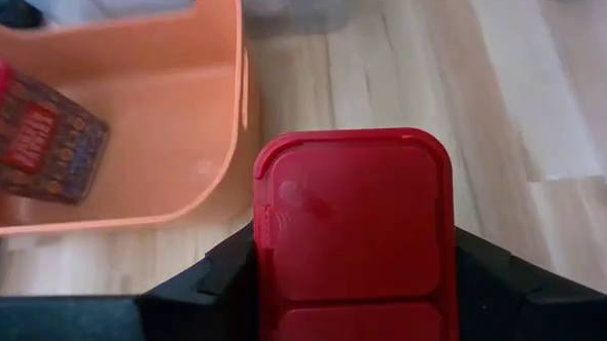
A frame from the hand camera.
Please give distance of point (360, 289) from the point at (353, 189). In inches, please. 0.9 inches
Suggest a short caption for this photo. Gripper holding a red boxy object
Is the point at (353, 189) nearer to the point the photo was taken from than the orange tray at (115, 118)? yep
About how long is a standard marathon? About 42.2 kilometres
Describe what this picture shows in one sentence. A dark gripper holds a shiny red boxy object above a light wood-look surface, with an orange bin holding a dark patterned item to the left.
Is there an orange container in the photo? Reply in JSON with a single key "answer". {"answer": "yes"}
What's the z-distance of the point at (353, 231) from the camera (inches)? 3.0 inches
